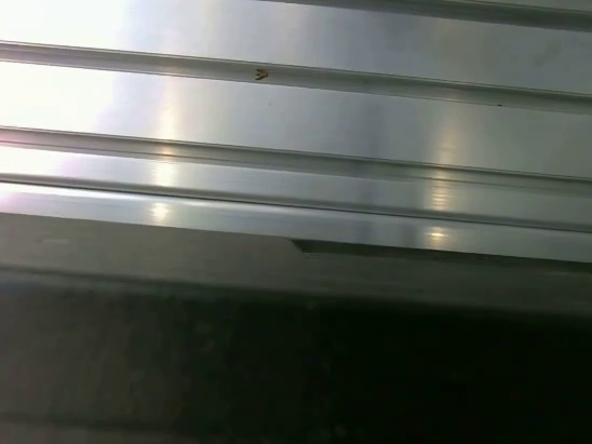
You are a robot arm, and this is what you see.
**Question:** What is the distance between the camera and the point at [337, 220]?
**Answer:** ~21.7cm

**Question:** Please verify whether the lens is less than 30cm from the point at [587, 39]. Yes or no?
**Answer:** yes

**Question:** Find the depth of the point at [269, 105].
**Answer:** ~20.5cm

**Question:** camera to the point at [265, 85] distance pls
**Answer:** ~20.4cm

